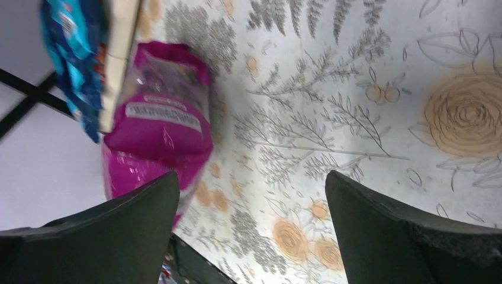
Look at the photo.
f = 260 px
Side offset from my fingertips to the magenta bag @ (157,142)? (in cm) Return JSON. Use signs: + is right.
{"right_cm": -7.1}
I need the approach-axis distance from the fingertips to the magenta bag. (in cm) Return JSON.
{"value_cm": 4.3}
